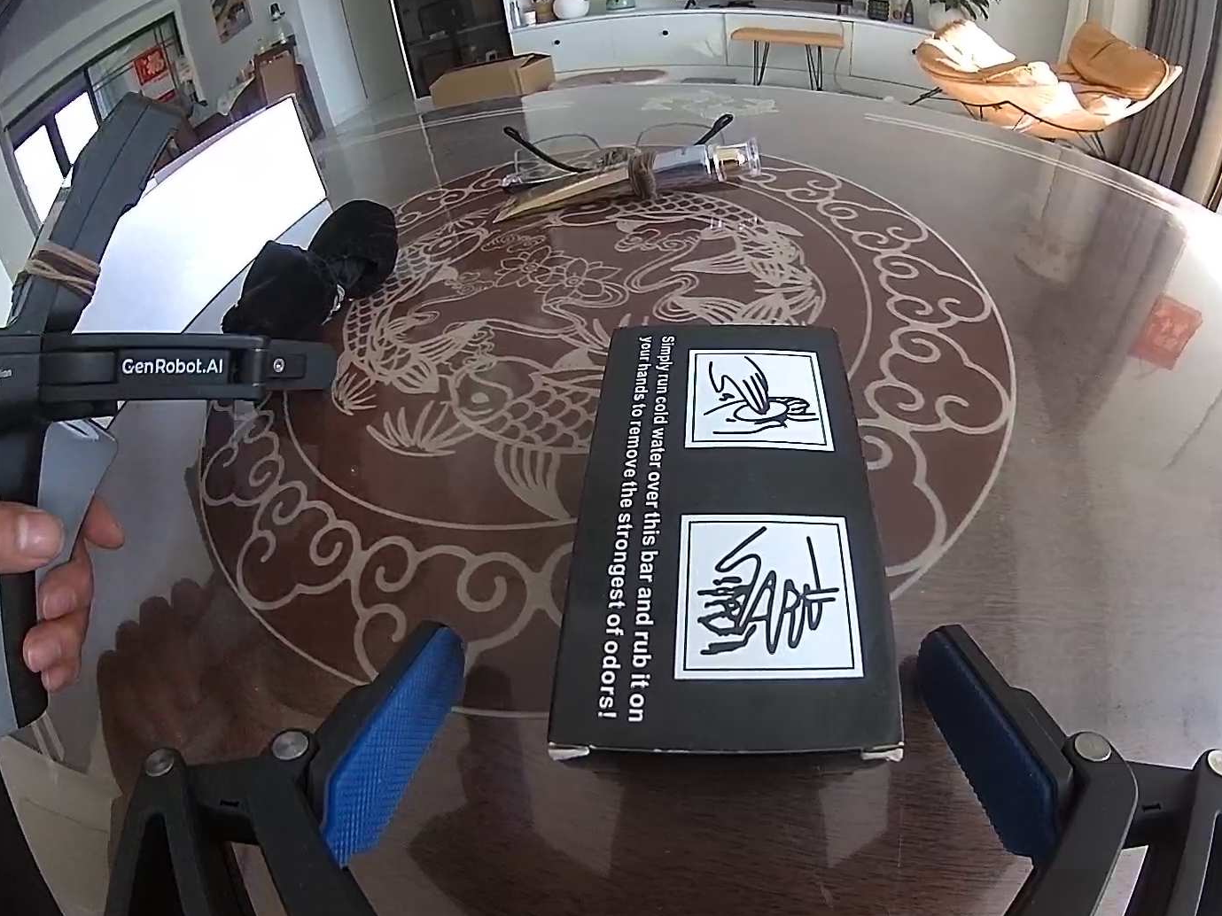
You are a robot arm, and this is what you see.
the box seen at column 728, row 620 z distance from camera: 9 centimetres
the box seen at column 728, row 620 breadth: 5 centimetres
